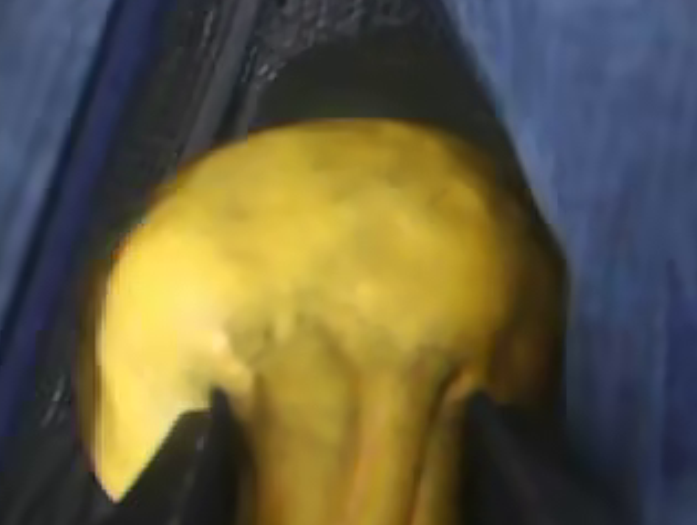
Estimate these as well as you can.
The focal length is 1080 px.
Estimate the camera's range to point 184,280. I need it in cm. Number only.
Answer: 11.5
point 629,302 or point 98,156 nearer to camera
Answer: point 629,302
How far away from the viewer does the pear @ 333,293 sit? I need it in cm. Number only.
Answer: 11.0
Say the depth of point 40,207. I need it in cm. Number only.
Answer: 13.0
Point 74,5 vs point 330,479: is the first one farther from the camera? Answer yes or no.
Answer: Yes.
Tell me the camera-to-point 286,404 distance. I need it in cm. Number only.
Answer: 10.5
